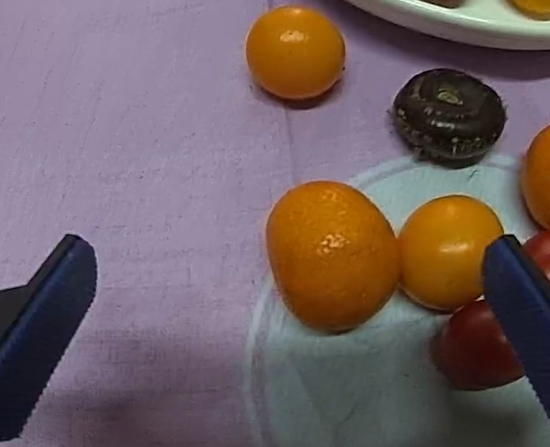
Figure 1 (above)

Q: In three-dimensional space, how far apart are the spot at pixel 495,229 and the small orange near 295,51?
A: 9.5 centimeters
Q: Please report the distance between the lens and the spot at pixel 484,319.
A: 13.3 centimeters
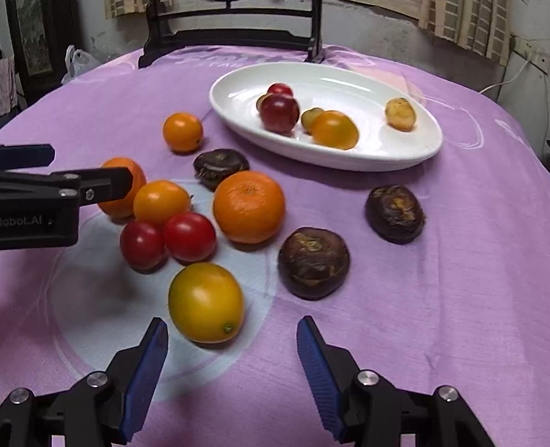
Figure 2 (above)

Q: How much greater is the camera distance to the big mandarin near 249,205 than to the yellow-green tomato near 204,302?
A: 4.5 centimeters
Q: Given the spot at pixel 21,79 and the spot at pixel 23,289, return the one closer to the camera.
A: the spot at pixel 23,289
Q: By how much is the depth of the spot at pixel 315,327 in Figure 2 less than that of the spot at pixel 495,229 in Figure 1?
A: 3.5 centimeters
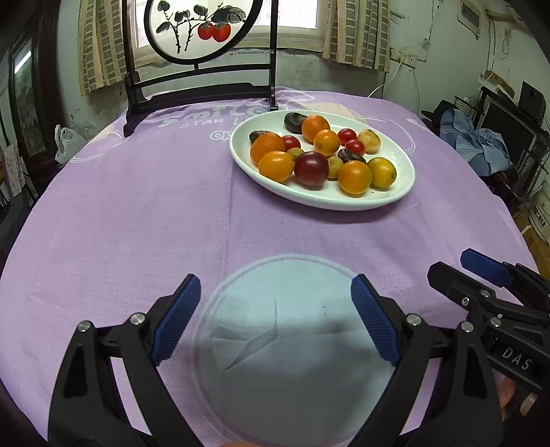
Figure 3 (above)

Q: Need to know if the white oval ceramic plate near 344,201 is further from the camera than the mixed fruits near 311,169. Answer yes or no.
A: no
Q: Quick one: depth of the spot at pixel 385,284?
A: 16.0 centimeters
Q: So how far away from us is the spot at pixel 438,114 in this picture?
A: 77.2 centimeters
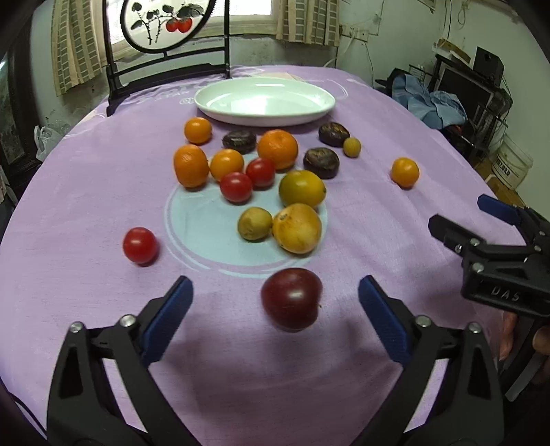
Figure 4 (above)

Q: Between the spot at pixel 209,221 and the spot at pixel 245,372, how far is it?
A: 12.7 centimeters
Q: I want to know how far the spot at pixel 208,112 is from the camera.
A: 26.8 centimeters
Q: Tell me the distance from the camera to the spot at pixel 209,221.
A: 18.2 centimeters
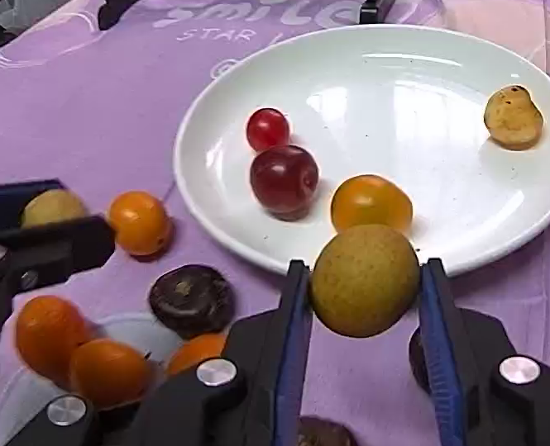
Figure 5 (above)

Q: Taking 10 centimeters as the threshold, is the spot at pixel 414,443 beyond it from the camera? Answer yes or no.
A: yes
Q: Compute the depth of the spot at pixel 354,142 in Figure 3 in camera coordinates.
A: 27.7 centimeters
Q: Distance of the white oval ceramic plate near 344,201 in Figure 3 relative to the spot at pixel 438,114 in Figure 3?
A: 114.7 centimeters
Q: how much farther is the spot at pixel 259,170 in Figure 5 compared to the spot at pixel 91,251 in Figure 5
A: 12.3 centimeters
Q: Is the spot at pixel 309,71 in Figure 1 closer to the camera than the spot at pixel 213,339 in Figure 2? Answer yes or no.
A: no
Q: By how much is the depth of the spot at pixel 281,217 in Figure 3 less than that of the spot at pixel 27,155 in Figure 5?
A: 19.2 centimeters
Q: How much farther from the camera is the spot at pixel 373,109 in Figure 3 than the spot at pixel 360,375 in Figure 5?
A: 21.9 centimeters
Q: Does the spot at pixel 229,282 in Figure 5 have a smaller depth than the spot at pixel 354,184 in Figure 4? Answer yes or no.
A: no
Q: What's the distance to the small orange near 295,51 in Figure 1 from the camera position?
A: 17.7 centimeters
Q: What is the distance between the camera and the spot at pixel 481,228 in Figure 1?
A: 14.2 centimeters
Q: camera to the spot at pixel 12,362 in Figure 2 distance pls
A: 10.2 centimeters
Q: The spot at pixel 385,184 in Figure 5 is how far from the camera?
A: 25.1 centimeters
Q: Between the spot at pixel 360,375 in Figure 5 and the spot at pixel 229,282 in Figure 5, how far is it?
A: 9.0 centimeters
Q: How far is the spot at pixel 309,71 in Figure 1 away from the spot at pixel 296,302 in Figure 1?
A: 9.0 centimeters
